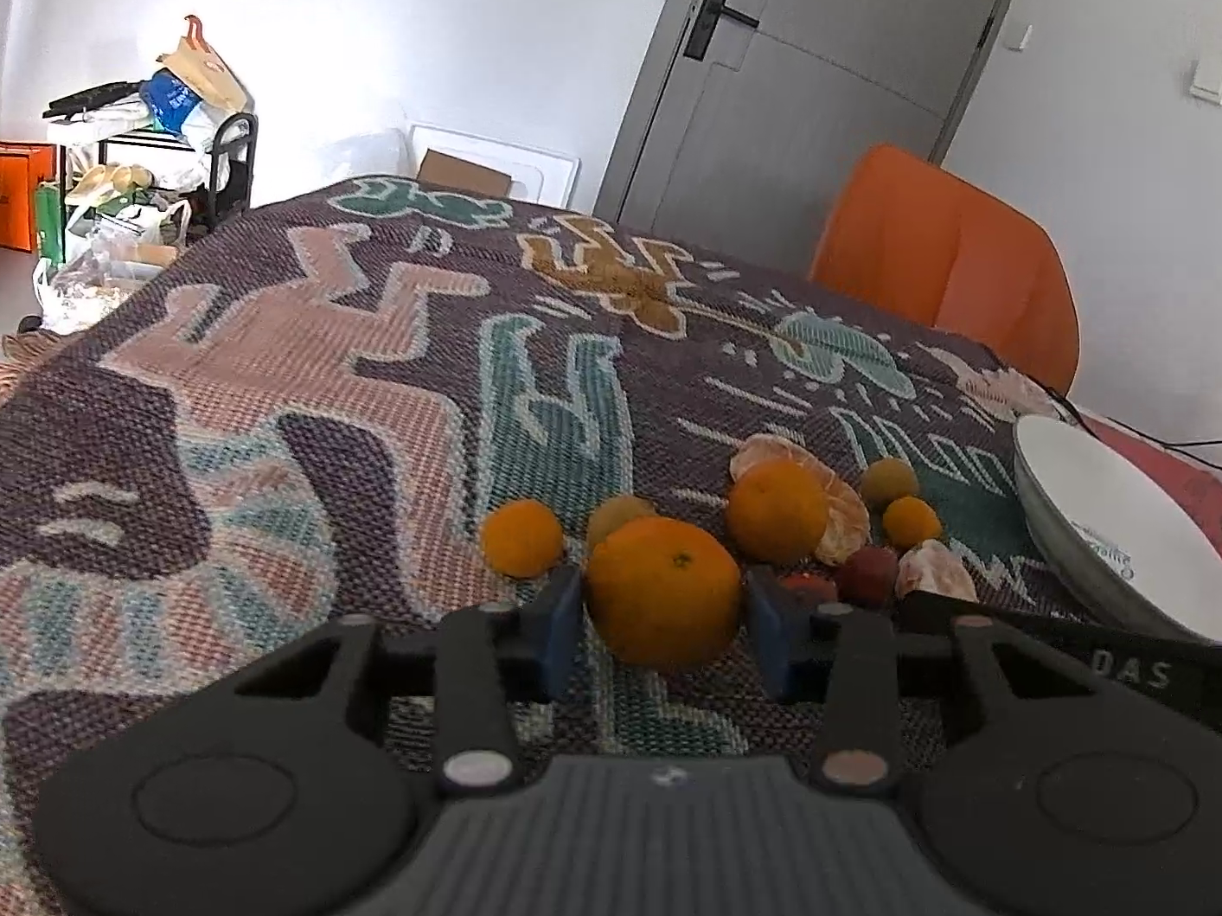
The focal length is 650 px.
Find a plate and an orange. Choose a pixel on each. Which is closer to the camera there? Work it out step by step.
Plate: pixel (1135, 534), depth: about 36.3 cm
Orange: pixel (662, 592), depth: about 13.2 cm
Comparison: 13.2 < 36.3
Closer to the camera: orange
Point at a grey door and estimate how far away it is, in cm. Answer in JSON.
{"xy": [830, 40], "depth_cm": 145.5}
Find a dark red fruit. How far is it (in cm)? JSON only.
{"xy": [867, 574], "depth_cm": 22.7}
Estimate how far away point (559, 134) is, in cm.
154.8
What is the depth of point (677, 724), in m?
0.169
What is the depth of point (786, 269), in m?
1.823
